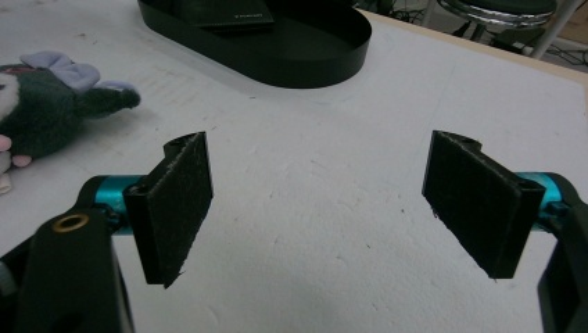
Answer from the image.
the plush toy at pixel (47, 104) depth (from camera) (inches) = 7.5
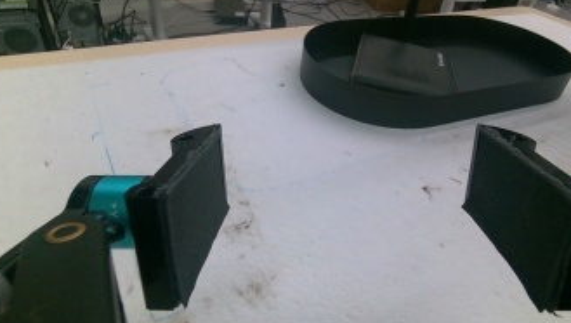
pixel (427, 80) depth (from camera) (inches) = 12.6
